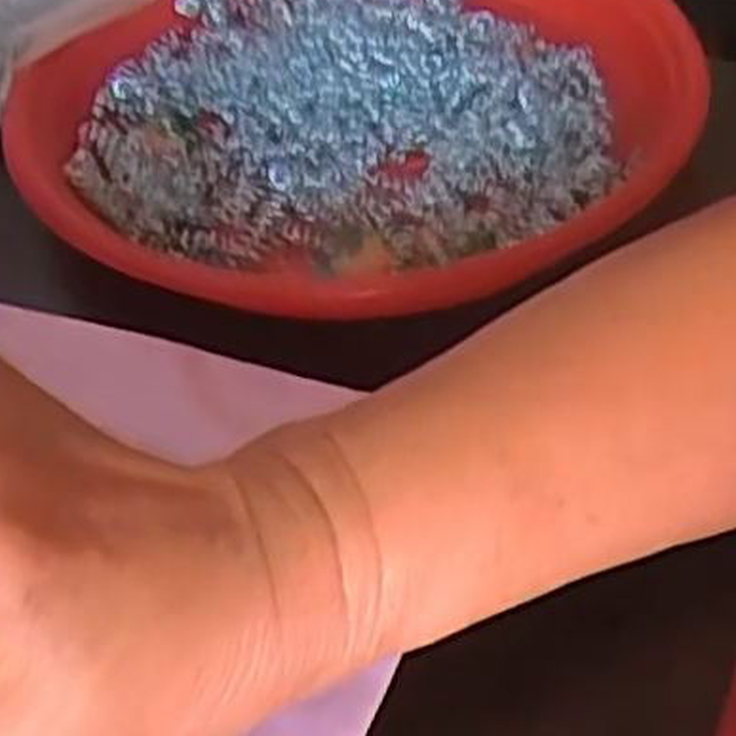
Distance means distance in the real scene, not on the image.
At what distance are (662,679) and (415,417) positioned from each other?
96 mm

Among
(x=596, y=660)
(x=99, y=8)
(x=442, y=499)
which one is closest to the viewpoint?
(x=442, y=499)

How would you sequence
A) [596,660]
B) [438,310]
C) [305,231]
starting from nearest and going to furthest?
[596,660] → [438,310] → [305,231]

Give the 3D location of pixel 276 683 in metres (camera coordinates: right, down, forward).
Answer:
(-0.017, 0.060, 0.223)

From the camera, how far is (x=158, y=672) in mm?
203

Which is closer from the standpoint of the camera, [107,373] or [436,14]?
[107,373]

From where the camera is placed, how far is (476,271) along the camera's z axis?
35.6 cm

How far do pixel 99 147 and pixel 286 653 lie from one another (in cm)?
25.9

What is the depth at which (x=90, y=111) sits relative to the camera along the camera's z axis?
452mm

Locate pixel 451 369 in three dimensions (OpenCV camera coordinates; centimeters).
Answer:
(1.9, 0.1, 26.4)

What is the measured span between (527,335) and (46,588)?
0.126 meters

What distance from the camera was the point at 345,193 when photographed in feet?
1.323

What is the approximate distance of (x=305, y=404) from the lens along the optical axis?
0.348m

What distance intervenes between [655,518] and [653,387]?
0.033 m

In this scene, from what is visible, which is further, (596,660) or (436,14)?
(436,14)

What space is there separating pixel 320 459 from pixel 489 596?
1.82 inches

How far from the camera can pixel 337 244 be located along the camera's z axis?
1.289ft

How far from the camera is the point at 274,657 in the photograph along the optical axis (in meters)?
0.221

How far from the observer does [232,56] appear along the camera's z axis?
0.449 meters

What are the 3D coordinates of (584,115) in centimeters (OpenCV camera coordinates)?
(7.8, -9.1, 41.6)

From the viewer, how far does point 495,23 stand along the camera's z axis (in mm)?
458

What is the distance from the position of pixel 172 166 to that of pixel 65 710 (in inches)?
10.19
